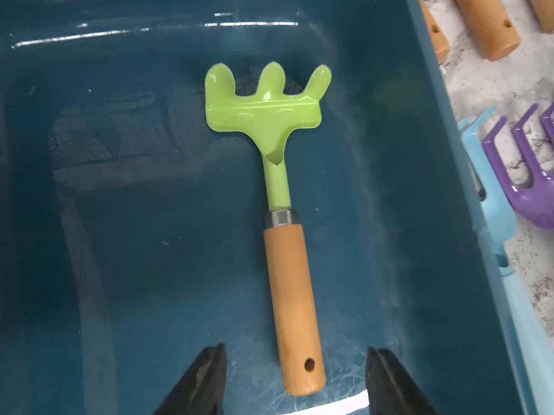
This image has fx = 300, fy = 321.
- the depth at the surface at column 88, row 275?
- 17 centimetres
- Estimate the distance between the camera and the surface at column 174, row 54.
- 19 centimetres
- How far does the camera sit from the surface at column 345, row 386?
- 19 centimetres
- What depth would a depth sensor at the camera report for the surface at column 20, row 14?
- 15 centimetres
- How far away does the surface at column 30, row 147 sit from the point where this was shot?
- 17 centimetres
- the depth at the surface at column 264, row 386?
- 18 centimetres
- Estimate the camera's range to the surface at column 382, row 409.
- 8 centimetres
